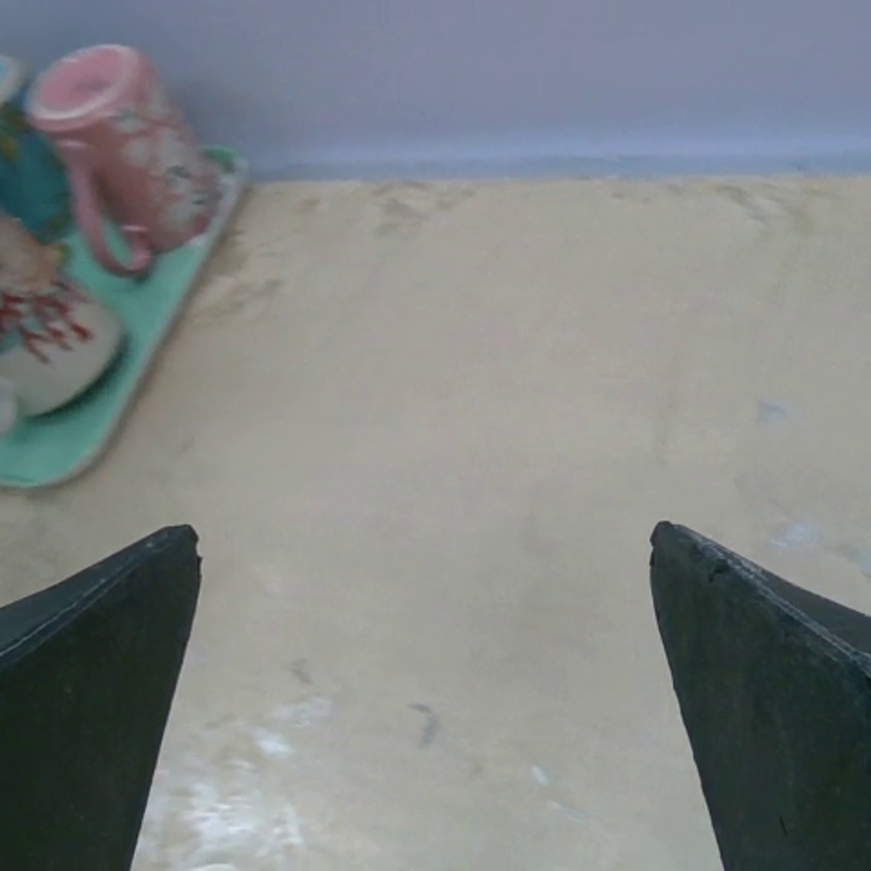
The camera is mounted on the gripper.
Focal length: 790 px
Tell me the distance from the viewpoint to the green tray. Report lengths in centimetres. No need to be exact.
Answer:
51
Before I do anything, I need to know how wide the pink mug is. Report lengths in centimetres. No need to be exact.
Answer:
9
How far off is the pink mug at x=104, y=113 from the green tray at x=51, y=445? Report lengths in centimetres. No need to be exact.
Answer:
21
